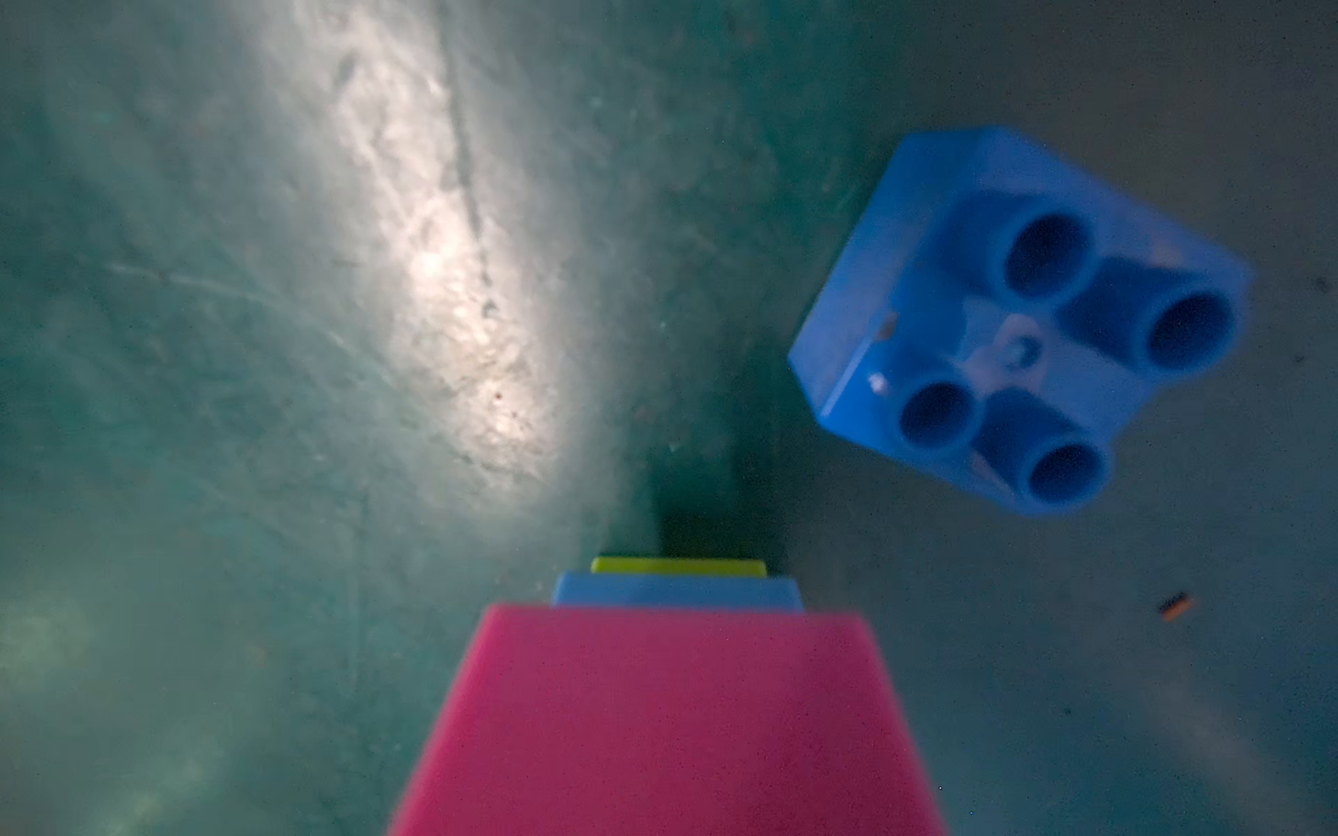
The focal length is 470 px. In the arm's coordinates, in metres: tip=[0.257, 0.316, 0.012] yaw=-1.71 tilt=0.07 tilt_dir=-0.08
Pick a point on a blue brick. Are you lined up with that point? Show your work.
Blue brick: at (1019, 300)
Going straight down, the gripper lands at: (668, 660)
Offset right in the picture ≈ 0.032 m
Offset up in the picture ≈ 0.075 m
Picture right, in the arm's axes = (cos(yaw), sin(yaw)) = (cos(-1.71), sin(-1.71)) = (-0.139, -0.990)
Picture up, in the arm's axes = (-sin(yaw), cos(yaw)) = (0.990, -0.139)
Move = offset right × picture right + offset up × picture up = 0.032 × (-0.139, -0.990) + 0.075 × (0.990, -0.139) = (0.070, -0.042) m
Target = tip + move = (0.257, 0.316) + (0.070, -0.042) = (0.327, 0.274) m
Length of the move = √(0.070² + (-0.042)²) = 0.082 m
Lined up (within 0.02 m)? 0.082 ≥ 0.02, so no
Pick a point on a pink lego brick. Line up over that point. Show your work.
Pink lego brick: at (536, 744)
Going straight down, the gripper lands at: (668, 660)
Offset right in the picture ≈ -0.013 m
Offset up in the picture ≈ 0.038 m (measured in the arm's xy plane; from this camera angle, the point appears below the landing spot)
Picture right, in the arm's axes = (cos(yaw), sin(yaw)) = (cos(-1.71), sin(-1.71)) = (-0.139, -0.990)
Picture up, in the arm's axes = (-sin(yaw), cos(yaw)) = (0.990, -0.139)
Move = offset right × picture right + offset up × picture up = -0.013 × (-0.139, -0.990) + 0.038 × (0.990, -0.139) = (0.039, 0.008) m
Target = tip + move = (0.257, 0.316) + (0.039, 0.008) = (0.296, 0.324) m
Length of the move = √(0.039² + 0.008²) = 0.040 m
Lined up to begin with (within 0.02 m)? 0.040 ≥ 0.02, so no
